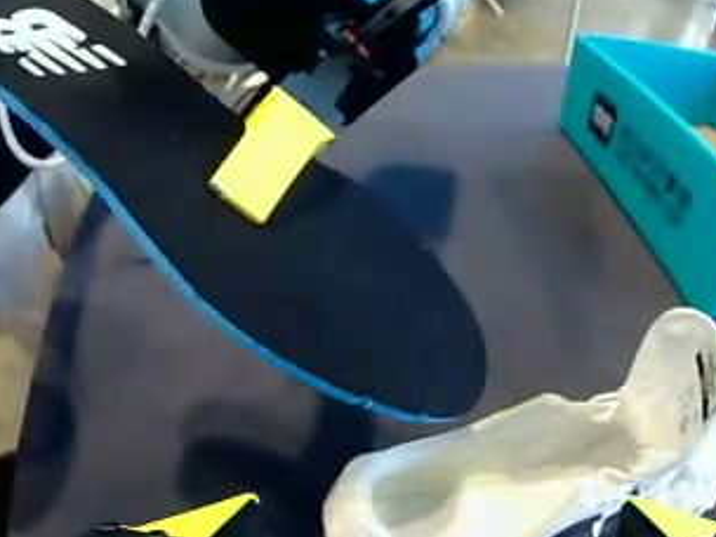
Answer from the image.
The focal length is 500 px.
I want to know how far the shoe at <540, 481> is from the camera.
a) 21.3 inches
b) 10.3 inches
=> b
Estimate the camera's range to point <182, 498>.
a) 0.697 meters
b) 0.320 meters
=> b
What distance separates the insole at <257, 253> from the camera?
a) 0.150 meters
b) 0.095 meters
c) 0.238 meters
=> a
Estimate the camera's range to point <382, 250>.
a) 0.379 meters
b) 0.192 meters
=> b
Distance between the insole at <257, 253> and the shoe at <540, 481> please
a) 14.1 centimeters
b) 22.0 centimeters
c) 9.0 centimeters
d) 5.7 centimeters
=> b
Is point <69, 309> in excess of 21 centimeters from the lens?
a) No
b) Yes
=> b
